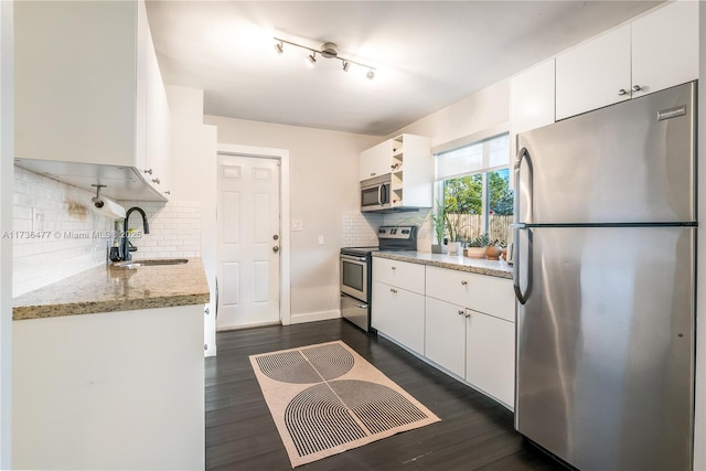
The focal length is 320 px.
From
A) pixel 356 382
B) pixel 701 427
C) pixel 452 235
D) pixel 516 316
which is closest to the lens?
pixel 701 427

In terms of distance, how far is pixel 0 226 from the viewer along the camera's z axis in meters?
0.49

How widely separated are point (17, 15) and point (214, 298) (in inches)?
95.0

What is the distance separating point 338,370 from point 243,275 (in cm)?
175

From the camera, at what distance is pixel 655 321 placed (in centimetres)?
121

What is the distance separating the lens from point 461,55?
2.29 m

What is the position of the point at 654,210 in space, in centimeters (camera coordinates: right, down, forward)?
(116, -10, 121)

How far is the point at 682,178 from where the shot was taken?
1.15 metres

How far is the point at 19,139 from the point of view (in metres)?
1.05

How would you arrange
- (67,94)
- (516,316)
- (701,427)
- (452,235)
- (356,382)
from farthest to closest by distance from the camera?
1. (452,235)
2. (356,382)
3. (516,316)
4. (67,94)
5. (701,427)

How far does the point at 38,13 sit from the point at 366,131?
3.37 m

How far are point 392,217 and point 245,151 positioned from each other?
196 centimetres

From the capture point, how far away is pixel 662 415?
1188 millimetres

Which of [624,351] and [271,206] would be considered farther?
[271,206]

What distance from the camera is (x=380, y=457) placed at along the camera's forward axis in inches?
62.4

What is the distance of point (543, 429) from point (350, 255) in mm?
2566

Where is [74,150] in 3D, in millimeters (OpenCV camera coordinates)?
(-982, -299, 1111)

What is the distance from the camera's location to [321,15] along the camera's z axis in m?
1.87

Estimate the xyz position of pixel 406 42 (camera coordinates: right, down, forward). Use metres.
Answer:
(0.36, -1.30, 2.12)

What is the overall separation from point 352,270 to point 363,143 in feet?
5.66

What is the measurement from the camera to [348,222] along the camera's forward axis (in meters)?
4.12

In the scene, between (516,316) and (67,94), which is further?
(516,316)
